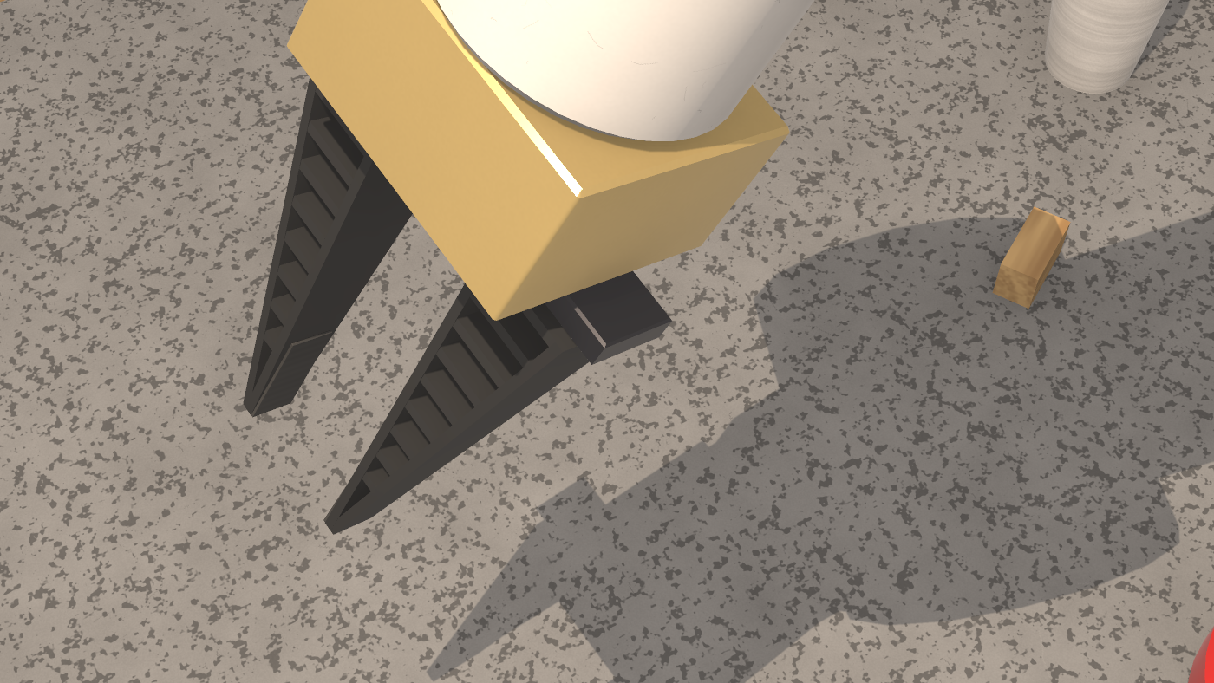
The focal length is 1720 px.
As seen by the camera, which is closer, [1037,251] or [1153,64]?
[1037,251]

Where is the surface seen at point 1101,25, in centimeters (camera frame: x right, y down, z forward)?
(24.7, -15.8, 85.7)

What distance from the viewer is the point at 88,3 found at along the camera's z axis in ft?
3.127

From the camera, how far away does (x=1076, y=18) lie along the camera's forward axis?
2.833 feet

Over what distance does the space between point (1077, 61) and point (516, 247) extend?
0.671 metres

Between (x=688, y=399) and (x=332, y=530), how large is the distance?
43.4 centimetres

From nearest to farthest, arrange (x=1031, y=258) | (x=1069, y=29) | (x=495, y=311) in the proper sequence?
(x=495, y=311) → (x=1031, y=258) → (x=1069, y=29)

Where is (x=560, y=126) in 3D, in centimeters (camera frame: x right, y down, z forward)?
(-0.7, -3.5, 27.6)

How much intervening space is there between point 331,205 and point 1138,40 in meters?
0.632

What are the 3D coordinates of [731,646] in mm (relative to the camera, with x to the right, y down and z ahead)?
(53, 130, 733)

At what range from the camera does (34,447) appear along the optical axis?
0.793m

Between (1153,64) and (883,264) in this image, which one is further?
(1153,64)

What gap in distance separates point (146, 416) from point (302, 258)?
475mm

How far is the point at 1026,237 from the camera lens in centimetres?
82.3

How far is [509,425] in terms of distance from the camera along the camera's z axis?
0.796 metres

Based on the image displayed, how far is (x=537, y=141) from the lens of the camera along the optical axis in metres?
0.272

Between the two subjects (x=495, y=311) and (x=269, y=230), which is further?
(x=269, y=230)

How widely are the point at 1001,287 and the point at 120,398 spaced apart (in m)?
0.423

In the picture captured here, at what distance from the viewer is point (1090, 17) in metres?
0.856

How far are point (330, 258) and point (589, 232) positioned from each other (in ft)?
0.277

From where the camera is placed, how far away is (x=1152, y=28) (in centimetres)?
86.9

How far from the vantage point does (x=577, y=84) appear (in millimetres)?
268

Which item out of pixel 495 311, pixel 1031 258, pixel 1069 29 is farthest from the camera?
pixel 1069 29
